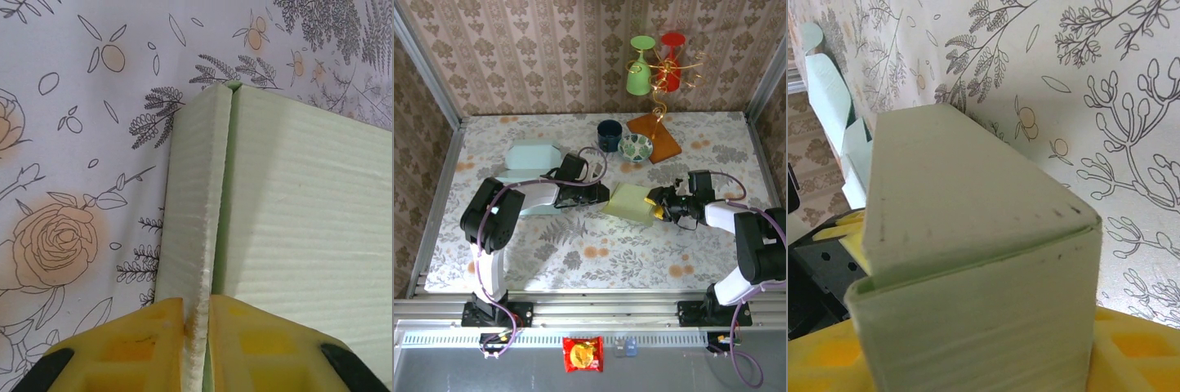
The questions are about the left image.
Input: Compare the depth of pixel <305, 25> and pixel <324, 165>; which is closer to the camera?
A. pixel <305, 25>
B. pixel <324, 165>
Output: B. pixel <324, 165>
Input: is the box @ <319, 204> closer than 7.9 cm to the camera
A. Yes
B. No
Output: B. No
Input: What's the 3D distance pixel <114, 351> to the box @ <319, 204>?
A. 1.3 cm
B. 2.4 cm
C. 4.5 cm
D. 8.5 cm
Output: D. 8.5 cm
